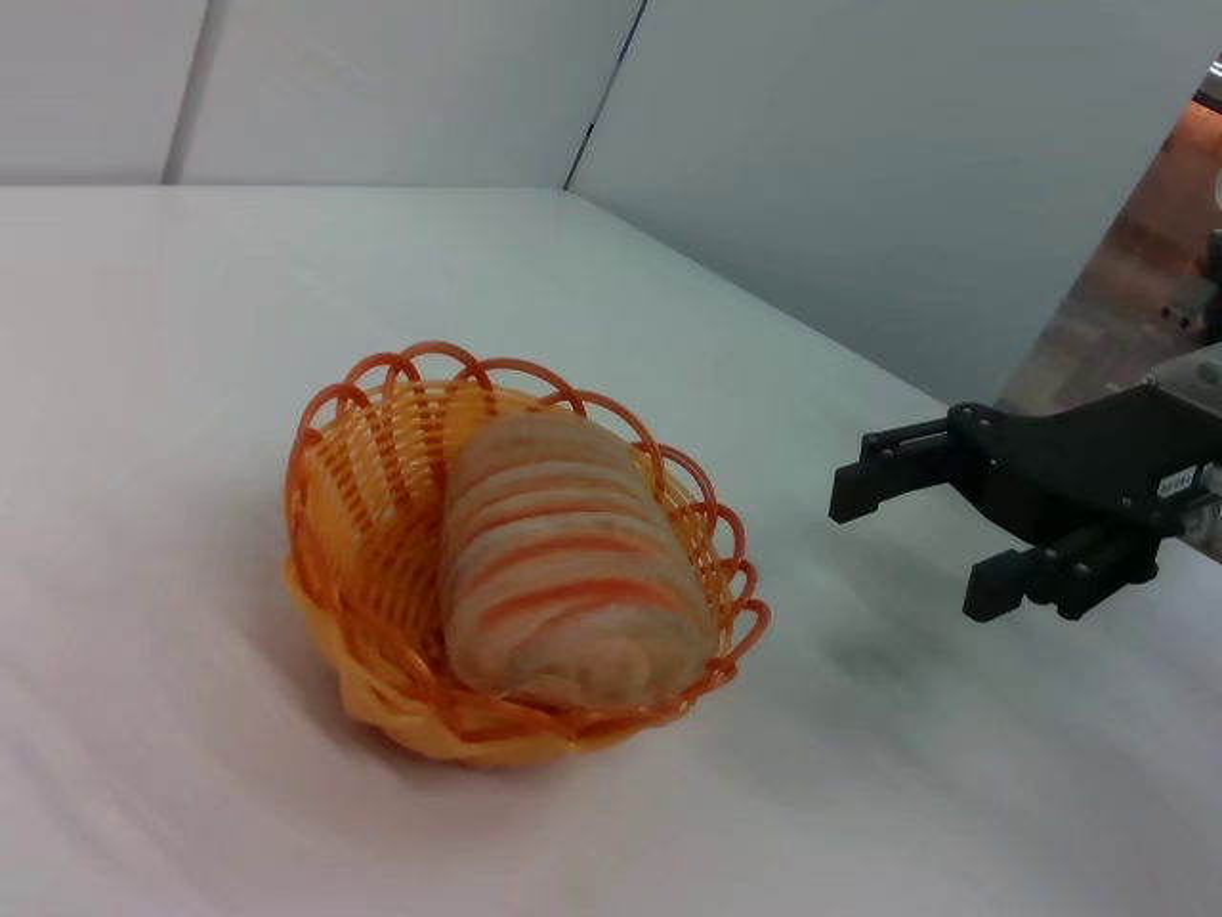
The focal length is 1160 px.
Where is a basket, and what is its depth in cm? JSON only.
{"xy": [375, 447], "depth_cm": 33.6}
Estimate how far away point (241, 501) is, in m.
0.352
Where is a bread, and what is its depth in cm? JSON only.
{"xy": [575, 606], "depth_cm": 27.9}
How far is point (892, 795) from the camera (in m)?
0.363
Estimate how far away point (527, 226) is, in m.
0.765
